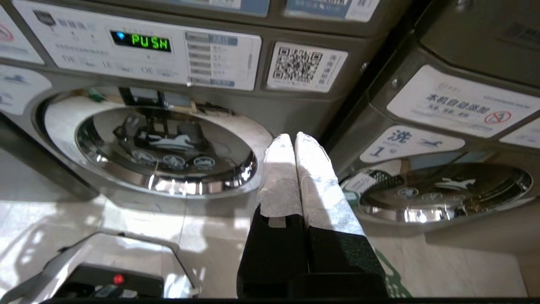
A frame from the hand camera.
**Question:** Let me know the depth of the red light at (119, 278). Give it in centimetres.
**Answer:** 82.4cm.

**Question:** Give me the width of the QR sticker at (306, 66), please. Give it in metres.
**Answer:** Probably around 0.099m.

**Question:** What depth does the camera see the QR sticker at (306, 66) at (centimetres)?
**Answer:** Around 39.1cm.

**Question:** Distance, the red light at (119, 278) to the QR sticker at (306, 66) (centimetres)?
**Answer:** About 83.5cm.

